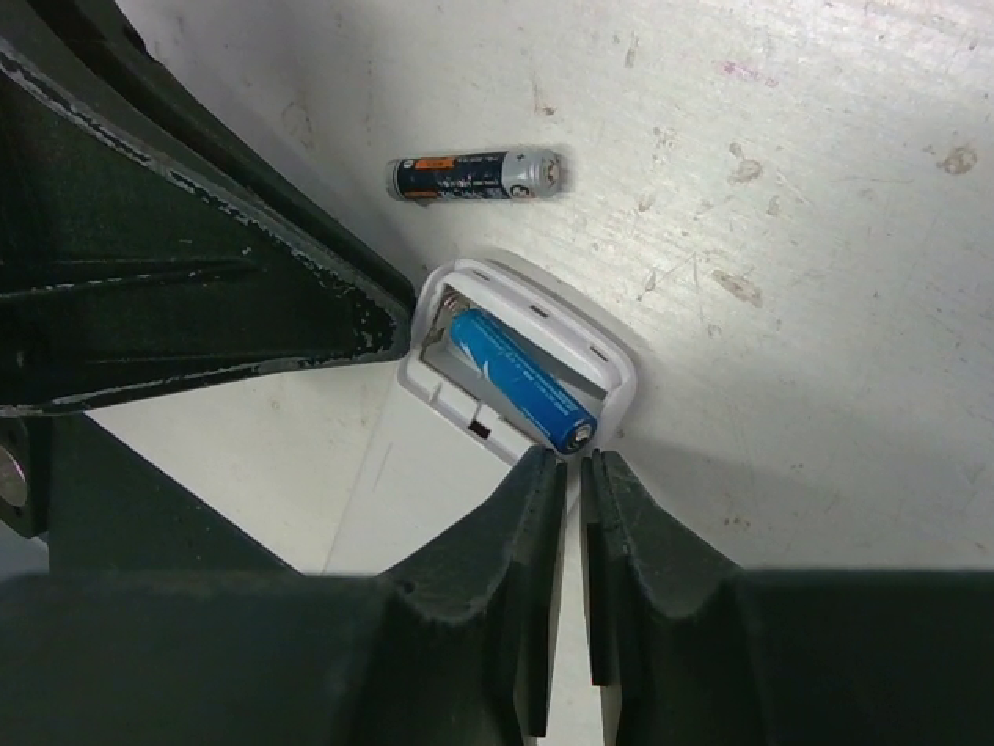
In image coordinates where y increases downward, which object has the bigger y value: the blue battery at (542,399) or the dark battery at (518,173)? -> the blue battery
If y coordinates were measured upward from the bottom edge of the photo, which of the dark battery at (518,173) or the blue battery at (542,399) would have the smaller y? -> the blue battery
